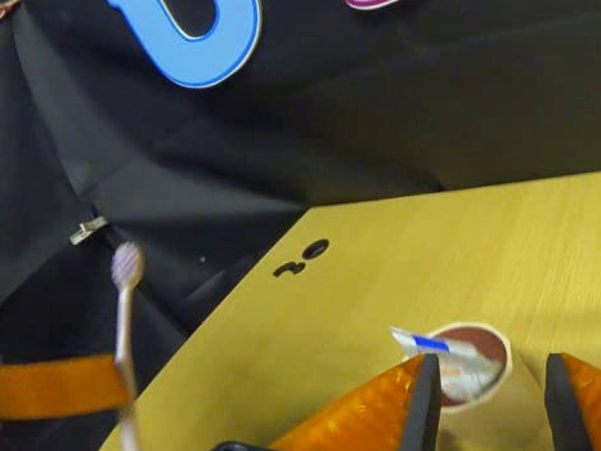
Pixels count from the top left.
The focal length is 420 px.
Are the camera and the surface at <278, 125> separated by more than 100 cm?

No.

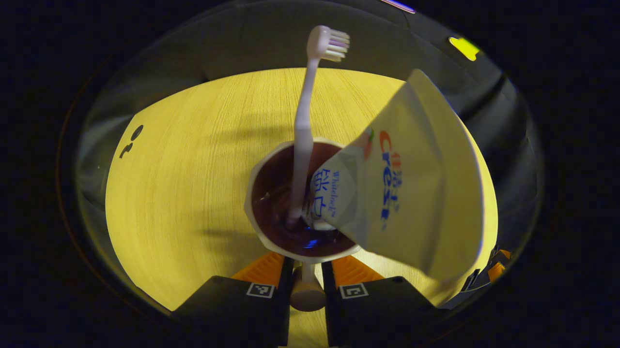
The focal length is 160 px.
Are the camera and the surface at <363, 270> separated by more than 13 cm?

No.

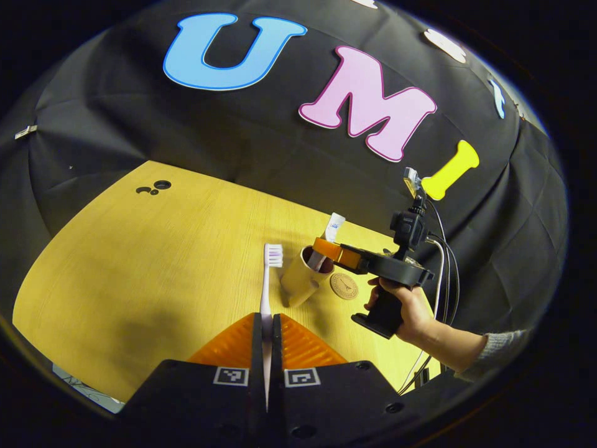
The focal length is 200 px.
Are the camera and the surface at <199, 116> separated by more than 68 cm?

No.

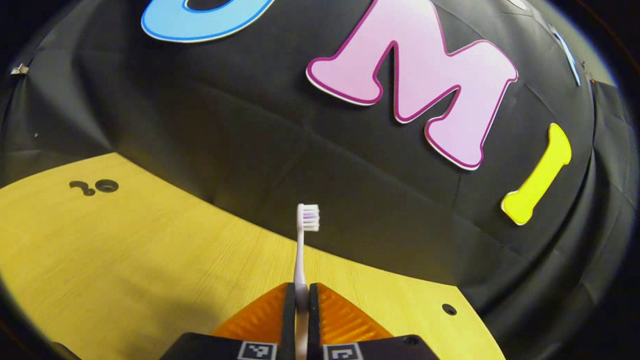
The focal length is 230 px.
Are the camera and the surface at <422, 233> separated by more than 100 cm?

No.

